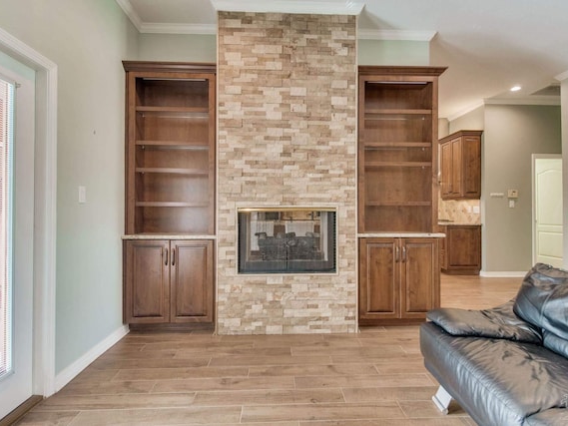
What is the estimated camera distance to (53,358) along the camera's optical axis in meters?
2.17

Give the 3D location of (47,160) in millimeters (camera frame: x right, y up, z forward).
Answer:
(-1499, 336, 2118)

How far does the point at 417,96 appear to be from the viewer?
3.54 m

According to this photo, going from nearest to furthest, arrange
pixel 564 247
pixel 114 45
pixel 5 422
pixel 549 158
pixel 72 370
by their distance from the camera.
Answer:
pixel 5 422 → pixel 72 370 → pixel 114 45 → pixel 564 247 → pixel 549 158

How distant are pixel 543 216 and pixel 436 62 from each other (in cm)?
387

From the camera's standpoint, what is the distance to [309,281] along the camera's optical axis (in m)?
3.11

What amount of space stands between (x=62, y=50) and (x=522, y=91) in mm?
6250

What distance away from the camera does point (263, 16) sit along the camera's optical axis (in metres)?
3.10

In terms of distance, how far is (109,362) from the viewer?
8.44 feet

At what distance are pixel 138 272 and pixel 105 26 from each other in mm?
2201

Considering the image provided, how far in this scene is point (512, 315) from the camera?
1901 millimetres

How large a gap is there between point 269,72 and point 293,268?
1.91m

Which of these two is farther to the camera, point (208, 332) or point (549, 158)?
point (549, 158)

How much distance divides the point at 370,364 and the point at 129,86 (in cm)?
330

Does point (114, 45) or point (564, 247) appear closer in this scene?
point (114, 45)

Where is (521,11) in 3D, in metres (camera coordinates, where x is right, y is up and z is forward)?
(2.33, 1.98, 3.08)

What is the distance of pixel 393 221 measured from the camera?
361cm

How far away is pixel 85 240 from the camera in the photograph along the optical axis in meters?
2.53

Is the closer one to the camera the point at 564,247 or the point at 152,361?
the point at 152,361

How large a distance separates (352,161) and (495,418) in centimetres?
231

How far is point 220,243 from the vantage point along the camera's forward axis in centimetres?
309

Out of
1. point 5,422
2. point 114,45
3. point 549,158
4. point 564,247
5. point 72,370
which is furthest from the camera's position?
point 549,158

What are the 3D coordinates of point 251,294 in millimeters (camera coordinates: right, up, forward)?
(-310, -778, 3088)
